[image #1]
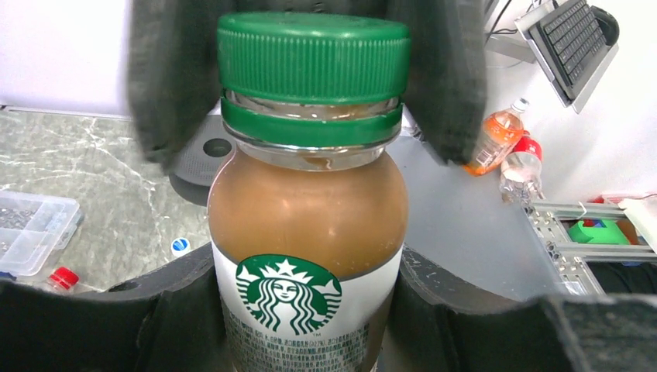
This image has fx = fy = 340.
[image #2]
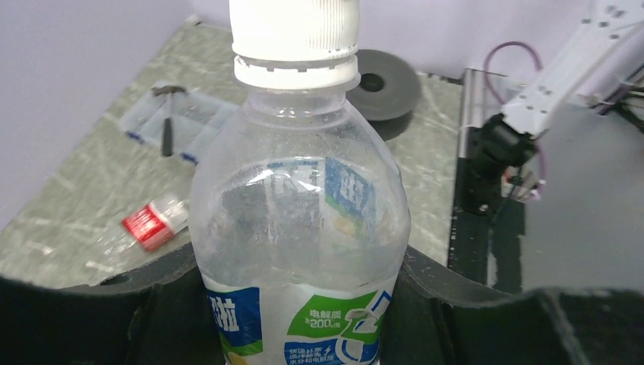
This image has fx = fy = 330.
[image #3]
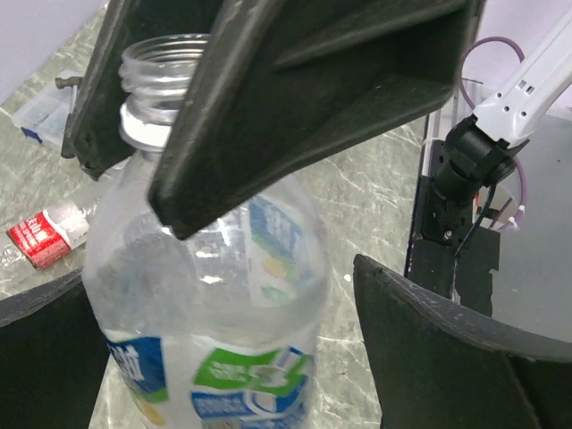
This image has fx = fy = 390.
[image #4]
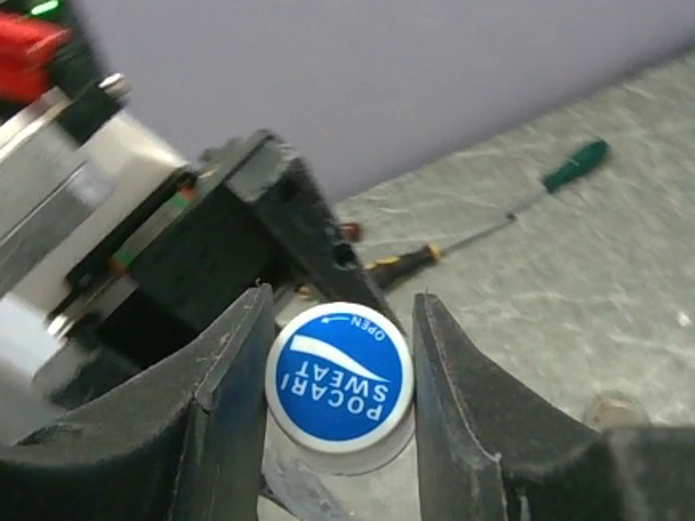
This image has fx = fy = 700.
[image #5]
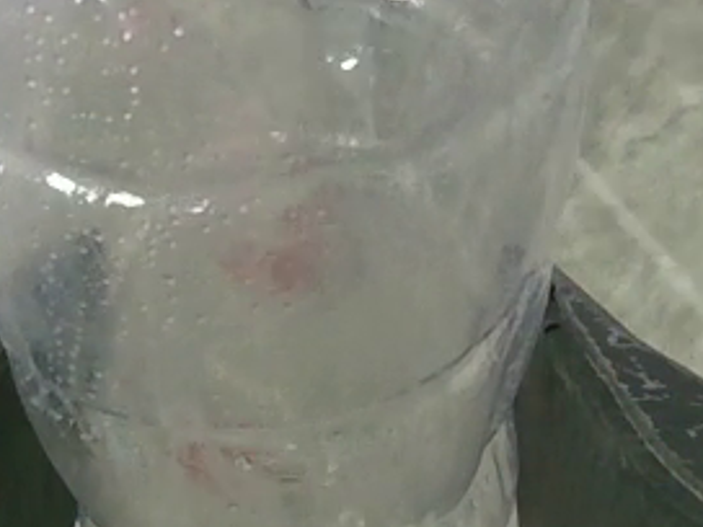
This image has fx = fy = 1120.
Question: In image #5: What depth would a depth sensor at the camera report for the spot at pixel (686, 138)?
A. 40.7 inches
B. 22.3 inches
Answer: B. 22.3 inches

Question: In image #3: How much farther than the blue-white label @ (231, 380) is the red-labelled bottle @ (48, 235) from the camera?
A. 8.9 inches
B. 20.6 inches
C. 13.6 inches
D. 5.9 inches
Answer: C. 13.6 inches

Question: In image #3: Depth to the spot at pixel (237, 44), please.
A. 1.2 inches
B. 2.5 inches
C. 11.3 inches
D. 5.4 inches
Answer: B. 2.5 inches

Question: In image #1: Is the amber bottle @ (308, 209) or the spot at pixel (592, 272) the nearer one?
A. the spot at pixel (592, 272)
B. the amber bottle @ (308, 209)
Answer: B. the amber bottle @ (308, 209)

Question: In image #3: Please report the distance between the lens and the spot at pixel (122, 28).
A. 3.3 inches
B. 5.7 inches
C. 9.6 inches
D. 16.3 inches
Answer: A. 3.3 inches

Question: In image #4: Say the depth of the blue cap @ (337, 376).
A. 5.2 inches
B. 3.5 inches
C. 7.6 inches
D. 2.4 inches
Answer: A. 5.2 inches

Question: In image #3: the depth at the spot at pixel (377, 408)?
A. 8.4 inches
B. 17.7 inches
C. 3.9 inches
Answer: B. 17.7 inches

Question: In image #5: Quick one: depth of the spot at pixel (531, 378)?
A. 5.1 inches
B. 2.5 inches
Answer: A. 5.1 inches

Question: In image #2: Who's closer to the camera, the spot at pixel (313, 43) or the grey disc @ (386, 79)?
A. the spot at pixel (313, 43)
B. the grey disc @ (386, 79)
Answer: A. the spot at pixel (313, 43)

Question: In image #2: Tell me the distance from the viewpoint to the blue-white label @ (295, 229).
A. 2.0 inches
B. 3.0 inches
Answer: B. 3.0 inches

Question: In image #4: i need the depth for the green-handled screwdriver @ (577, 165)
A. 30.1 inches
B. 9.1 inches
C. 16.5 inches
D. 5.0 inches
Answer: A. 30.1 inches

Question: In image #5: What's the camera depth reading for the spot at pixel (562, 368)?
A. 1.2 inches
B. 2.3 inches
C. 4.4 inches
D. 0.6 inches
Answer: C. 4.4 inches

